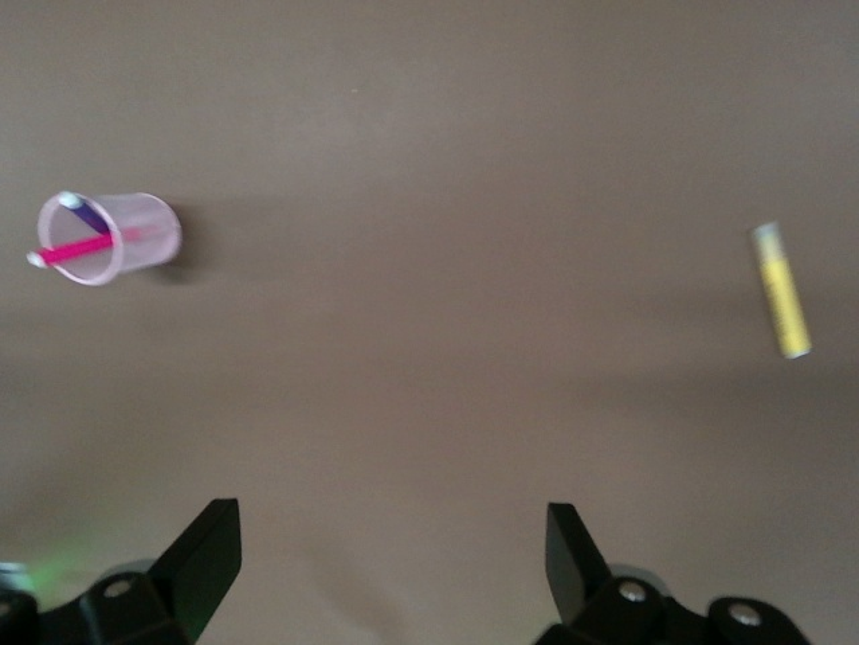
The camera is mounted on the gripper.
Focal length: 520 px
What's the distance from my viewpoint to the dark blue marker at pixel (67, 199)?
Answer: 0.502m
